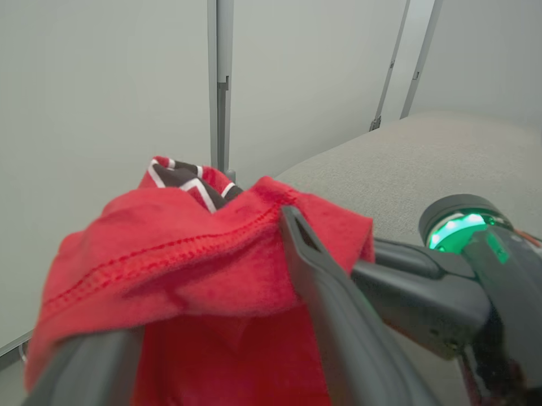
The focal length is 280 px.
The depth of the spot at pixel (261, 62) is 74 cm.
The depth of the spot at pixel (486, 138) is 77 cm.
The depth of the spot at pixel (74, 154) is 45 cm.
